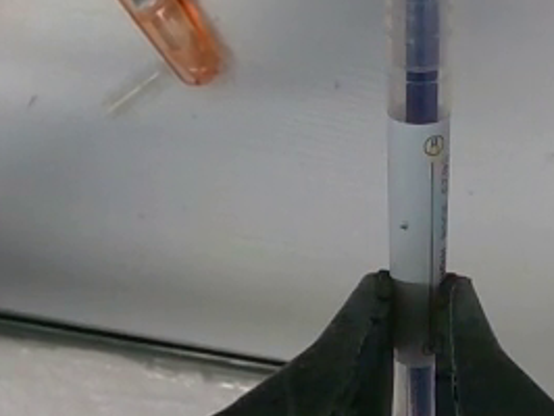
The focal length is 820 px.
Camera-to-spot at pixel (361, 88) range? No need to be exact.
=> 14 inches
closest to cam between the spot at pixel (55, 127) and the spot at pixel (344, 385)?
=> the spot at pixel (344, 385)
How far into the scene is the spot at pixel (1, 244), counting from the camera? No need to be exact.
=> 17 inches
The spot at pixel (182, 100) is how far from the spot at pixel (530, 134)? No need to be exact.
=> 6 inches
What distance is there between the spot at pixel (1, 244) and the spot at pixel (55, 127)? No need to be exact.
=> 3 inches
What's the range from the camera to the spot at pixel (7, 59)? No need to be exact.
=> 16 inches
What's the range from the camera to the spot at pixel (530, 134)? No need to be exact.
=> 13 inches
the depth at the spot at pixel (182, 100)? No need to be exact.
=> 15 inches
